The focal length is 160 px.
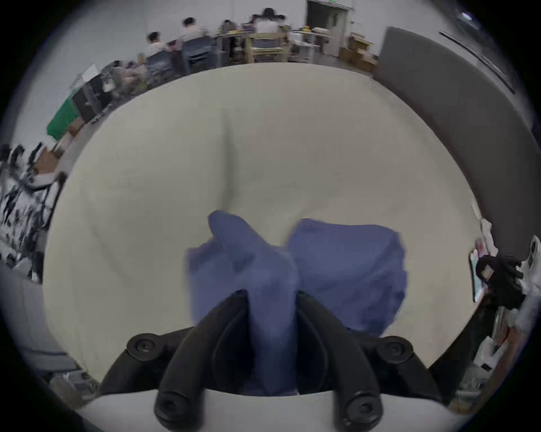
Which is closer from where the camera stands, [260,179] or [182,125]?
[260,179]

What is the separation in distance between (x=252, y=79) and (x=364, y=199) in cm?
67.9

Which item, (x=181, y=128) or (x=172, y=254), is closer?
(x=172, y=254)

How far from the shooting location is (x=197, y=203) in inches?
10.53

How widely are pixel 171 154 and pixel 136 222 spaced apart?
0.184m

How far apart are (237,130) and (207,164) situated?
0.123 meters

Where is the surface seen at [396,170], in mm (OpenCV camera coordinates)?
(318, -117, 312)

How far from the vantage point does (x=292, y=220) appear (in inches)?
10.01

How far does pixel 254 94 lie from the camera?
451 mm

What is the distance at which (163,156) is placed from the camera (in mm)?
326

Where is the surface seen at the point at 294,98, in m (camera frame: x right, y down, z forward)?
(0.079, -0.399, 0.440)

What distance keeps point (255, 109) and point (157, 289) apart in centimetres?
50.1

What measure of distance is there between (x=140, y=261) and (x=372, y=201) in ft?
1.479

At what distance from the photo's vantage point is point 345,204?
26.8cm

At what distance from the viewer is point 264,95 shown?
1.472 ft

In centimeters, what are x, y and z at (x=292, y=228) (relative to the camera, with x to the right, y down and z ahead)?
(3.4, 1.9, 24.7)

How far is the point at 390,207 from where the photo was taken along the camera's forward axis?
0.268 metres

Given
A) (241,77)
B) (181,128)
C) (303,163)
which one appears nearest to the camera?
(303,163)

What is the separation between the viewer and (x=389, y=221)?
0.836 ft

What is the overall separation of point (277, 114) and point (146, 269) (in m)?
0.476

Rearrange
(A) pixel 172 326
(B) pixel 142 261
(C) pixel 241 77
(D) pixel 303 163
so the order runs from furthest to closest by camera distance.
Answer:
(C) pixel 241 77 → (D) pixel 303 163 → (B) pixel 142 261 → (A) pixel 172 326

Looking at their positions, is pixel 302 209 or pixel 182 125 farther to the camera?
pixel 182 125

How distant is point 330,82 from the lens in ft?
1.814
